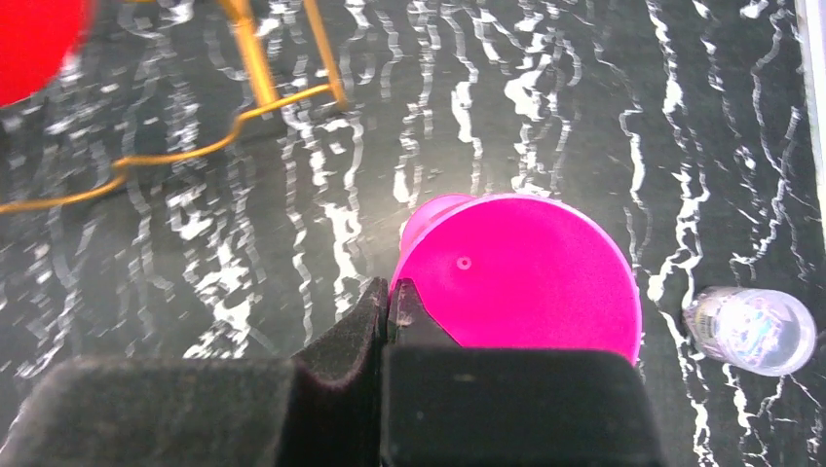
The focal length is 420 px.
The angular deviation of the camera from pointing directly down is 4 deg.
